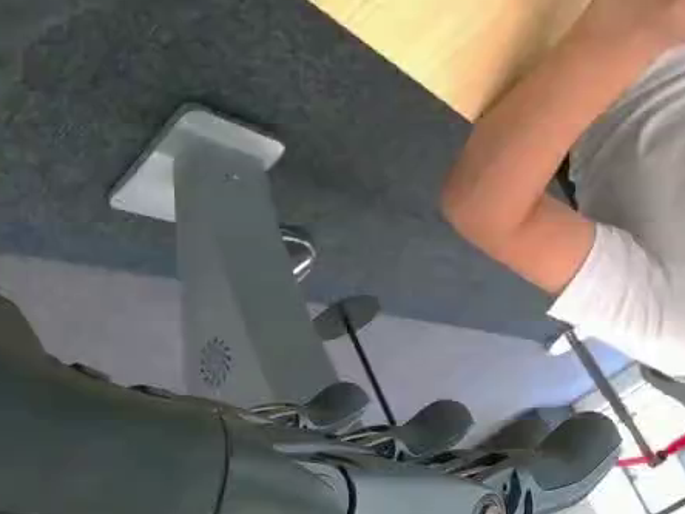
- How far is the surface at (477, 79) away from the surface at (47, 48) in centimeters?
= 98
- Please identify which of the surface at (477, 79) and the surface at (190, 238) is nearest the camera.
= surface at (477, 79)
- Can you tell how far the surface at (60, 45) is from the camera in centimeters?
= 126
